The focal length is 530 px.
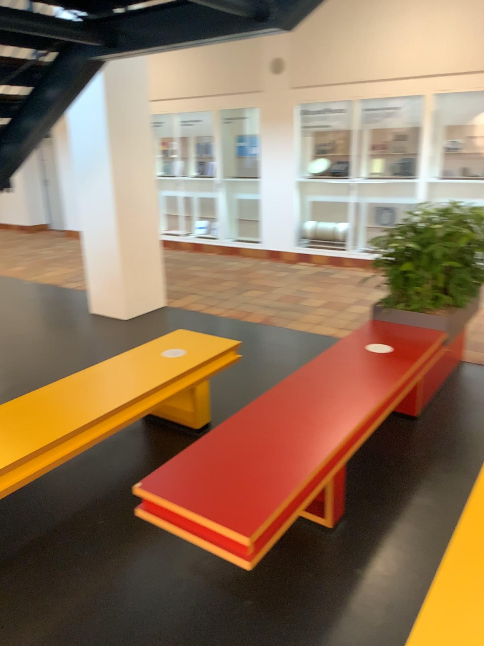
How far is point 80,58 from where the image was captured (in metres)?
3.21

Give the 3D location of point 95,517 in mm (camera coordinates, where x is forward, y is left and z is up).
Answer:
(2410, 656, -909)

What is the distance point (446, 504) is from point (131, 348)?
2.79 metres

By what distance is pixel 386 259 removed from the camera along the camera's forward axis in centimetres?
366

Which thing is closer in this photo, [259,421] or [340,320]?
[259,421]

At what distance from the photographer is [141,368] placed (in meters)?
2.91

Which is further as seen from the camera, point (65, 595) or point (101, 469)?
point (101, 469)

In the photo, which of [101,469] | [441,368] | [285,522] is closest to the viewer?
[285,522]

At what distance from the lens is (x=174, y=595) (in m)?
1.99

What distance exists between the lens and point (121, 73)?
4.85 metres

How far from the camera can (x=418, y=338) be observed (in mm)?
3213

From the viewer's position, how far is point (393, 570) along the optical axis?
2076 millimetres

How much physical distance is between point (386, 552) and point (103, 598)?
3.67 ft

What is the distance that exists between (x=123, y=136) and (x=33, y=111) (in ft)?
4.71

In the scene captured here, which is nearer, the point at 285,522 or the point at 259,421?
the point at 285,522

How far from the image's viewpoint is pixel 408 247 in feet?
11.5

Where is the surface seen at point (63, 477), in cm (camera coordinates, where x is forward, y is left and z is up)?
(270, 90, -81)

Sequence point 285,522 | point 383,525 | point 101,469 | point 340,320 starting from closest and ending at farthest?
point 285,522
point 383,525
point 101,469
point 340,320

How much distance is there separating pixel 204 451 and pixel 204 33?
2.06 meters

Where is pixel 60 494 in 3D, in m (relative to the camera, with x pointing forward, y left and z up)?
(2.57, 0.87, -0.86)

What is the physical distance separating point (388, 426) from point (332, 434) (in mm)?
1008

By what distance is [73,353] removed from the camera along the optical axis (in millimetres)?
4371

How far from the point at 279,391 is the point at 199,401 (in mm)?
691
